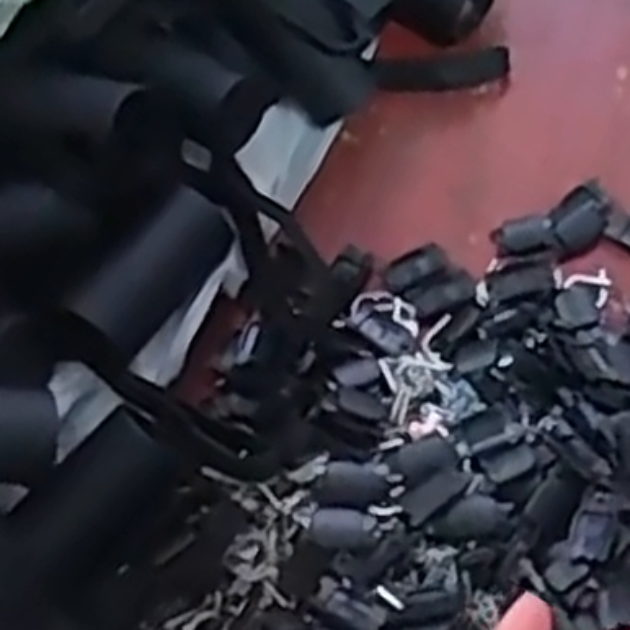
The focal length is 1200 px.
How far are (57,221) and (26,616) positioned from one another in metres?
0.129

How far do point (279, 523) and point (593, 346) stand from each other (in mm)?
121

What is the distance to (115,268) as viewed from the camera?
415mm

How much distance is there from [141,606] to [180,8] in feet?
0.715

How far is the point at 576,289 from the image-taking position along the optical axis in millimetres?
423

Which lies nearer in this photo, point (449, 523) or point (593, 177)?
point (449, 523)

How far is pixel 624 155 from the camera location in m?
0.447

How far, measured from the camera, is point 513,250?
434mm

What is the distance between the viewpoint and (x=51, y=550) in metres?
0.378

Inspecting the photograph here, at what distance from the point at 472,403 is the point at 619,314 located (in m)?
0.065

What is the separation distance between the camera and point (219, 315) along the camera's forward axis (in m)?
0.438

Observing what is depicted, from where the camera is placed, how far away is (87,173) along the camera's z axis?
41.3cm

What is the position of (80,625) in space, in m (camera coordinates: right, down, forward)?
(-0.074, 0.099, 0.392)

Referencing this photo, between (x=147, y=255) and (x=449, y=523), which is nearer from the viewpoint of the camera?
(x=449, y=523)

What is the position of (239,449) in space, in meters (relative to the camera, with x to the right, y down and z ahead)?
(-0.024, 0.043, 0.391)

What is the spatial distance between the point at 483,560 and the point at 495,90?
198 millimetres

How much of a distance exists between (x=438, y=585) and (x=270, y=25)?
20.7 centimetres

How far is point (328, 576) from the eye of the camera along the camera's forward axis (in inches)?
14.49

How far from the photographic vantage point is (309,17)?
0.437m

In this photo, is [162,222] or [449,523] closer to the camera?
[449,523]

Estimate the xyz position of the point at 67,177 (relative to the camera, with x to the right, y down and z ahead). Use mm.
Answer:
(-81, -46, 412)
